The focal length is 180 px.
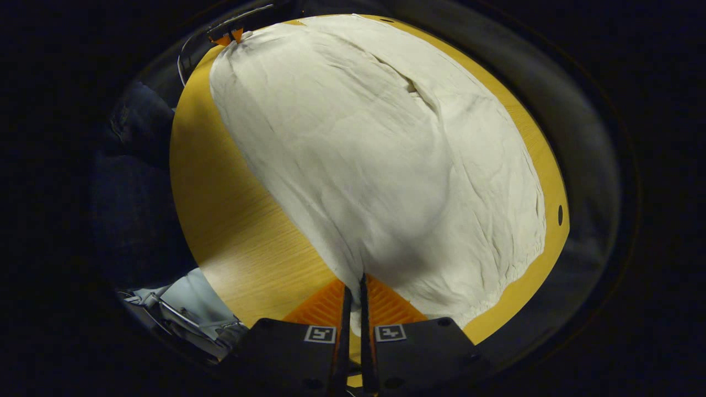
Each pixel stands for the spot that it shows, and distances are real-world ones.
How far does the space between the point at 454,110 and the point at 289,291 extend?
0.28 meters

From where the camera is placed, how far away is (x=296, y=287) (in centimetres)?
14.1

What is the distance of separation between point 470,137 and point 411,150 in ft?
0.29

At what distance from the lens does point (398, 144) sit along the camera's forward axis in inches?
5.54

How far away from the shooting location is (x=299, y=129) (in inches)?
5.33

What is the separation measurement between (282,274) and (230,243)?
0.06 m

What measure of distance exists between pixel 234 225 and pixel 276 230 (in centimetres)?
4.5

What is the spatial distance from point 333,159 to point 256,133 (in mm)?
79

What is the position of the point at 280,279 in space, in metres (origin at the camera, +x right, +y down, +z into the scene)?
(-0.067, 0.079, 0.140)

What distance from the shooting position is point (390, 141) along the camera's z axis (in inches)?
5.53

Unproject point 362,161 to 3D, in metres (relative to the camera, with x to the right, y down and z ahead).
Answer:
(0.007, -0.038, 0.138)

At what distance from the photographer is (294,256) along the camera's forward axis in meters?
0.14

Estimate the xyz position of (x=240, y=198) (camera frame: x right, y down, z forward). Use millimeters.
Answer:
(-102, -5, 138)

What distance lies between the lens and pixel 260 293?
138 millimetres

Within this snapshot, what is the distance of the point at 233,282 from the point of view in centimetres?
13.6

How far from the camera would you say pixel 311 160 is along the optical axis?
0.14 meters

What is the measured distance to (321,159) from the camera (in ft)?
0.45
